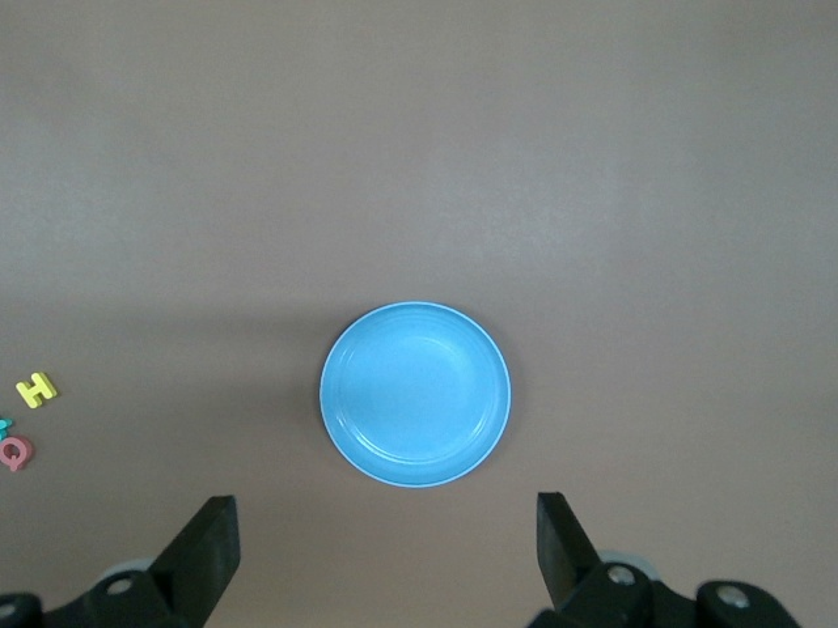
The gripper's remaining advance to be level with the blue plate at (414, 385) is 15 in.
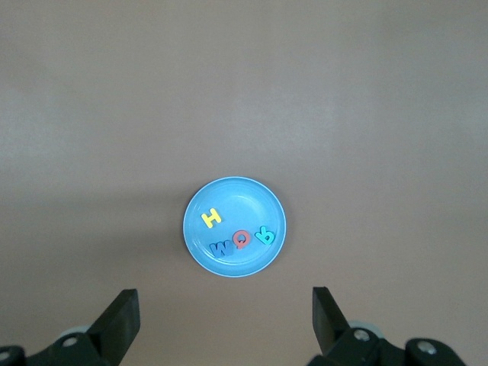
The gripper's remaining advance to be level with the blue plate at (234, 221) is 16 in.
